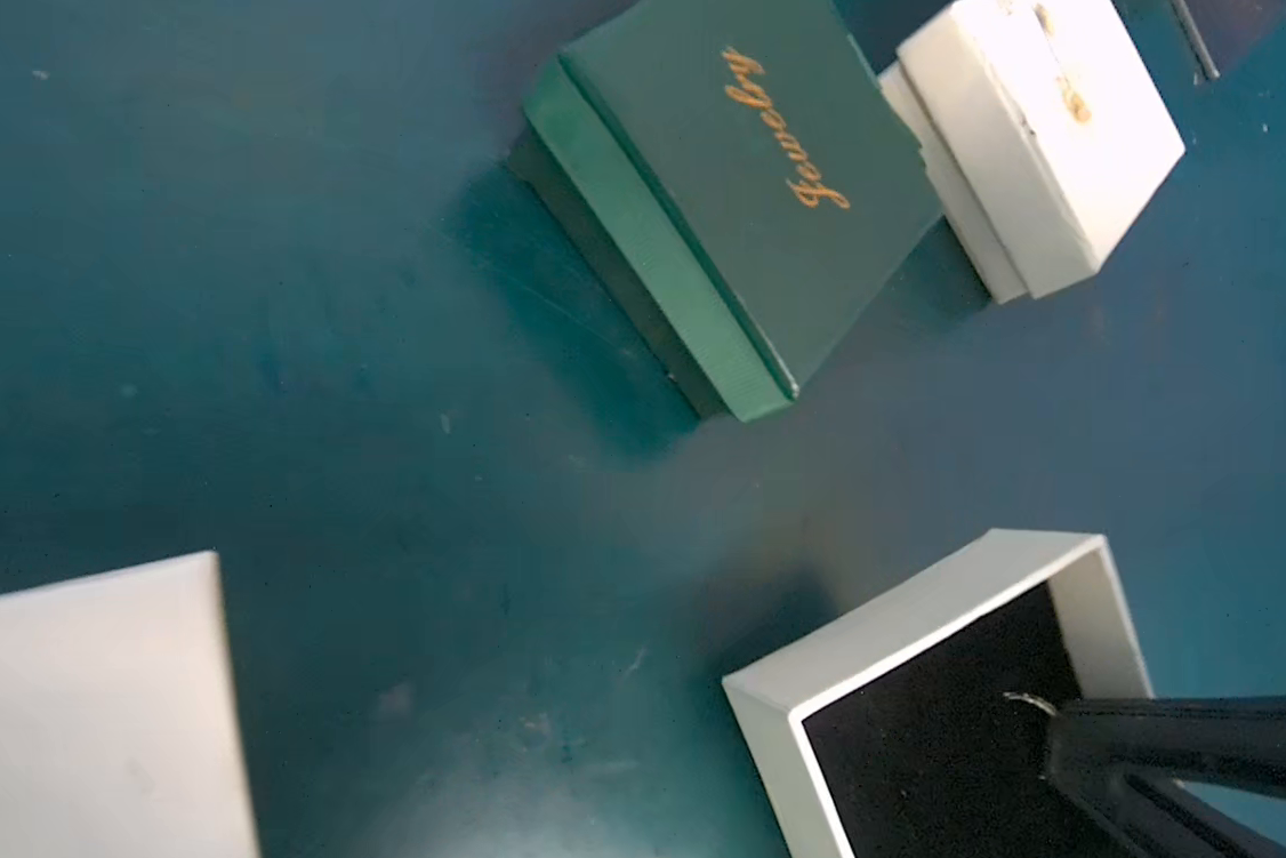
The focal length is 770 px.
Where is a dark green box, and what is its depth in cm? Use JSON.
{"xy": [721, 162], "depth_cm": 16.6}
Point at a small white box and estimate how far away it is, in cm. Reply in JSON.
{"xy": [1026, 72], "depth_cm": 22.6}
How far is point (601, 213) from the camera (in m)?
0.170
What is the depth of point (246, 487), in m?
0.144
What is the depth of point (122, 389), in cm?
13.7
